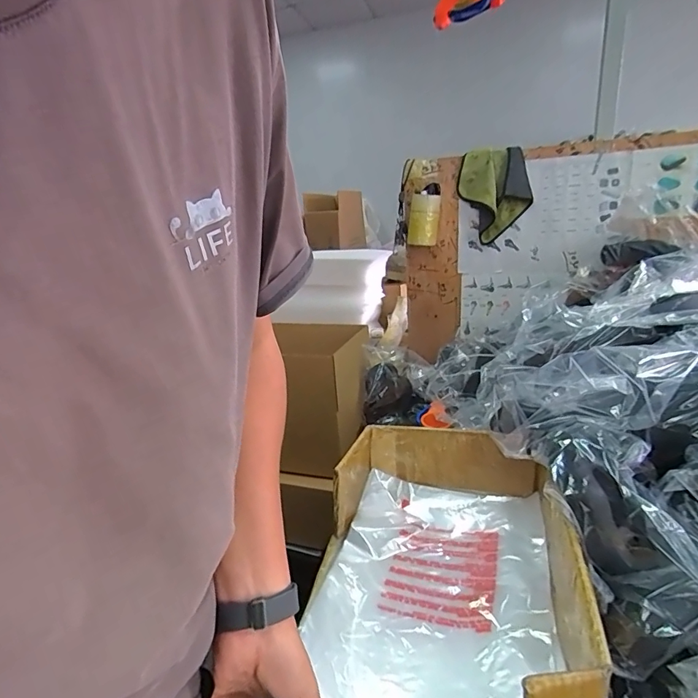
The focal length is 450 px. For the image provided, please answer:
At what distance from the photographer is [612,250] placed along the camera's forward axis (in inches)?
39.91

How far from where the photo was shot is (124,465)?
0.229 m

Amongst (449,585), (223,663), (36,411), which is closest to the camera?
(36,411)

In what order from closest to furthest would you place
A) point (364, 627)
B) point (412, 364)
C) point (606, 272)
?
point (364, 627), point (606, 272), point (412, 364)

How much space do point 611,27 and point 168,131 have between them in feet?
4.154

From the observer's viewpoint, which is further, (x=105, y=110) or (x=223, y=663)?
(x=223, y=663)

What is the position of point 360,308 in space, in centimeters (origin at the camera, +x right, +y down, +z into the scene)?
(4.2, -15.0, 165.8)

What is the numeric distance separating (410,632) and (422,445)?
11.00 inches

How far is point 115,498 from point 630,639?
50.7 cm

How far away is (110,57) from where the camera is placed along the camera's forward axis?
0.181 metres

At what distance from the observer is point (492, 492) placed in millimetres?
756

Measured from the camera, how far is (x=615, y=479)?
477mm

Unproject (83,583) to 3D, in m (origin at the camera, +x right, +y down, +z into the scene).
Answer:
(-0.135, 0.119, 0.227)

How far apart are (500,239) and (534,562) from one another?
0.862 m

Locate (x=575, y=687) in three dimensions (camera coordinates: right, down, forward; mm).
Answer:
(178, 265, 349)

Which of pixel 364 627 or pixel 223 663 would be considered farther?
pixel 364 627

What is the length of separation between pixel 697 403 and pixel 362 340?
0.888m

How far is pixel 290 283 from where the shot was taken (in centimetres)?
37.8

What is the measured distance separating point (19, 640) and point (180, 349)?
149 millimetres

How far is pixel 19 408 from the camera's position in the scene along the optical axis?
177 mm

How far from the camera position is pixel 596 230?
1150mm

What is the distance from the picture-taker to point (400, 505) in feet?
2.547

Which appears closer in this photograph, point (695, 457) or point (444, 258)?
point (695, 457)
